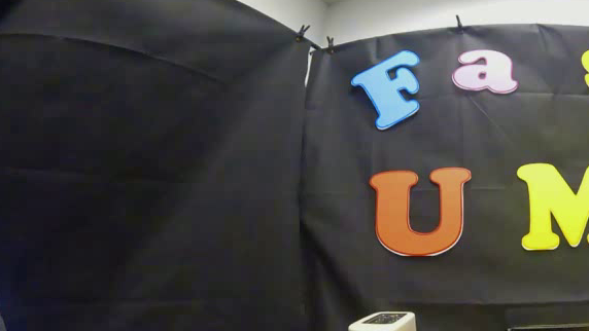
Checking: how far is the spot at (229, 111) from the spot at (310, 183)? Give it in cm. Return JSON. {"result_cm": 36.7}
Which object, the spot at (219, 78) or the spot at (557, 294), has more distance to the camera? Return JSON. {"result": "spot at (219, 78)"}
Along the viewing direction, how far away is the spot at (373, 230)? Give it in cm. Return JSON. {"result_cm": 92.8}
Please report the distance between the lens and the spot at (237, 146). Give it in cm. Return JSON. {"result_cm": 95.1}
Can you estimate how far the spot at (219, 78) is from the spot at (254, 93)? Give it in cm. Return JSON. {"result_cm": 13.2}
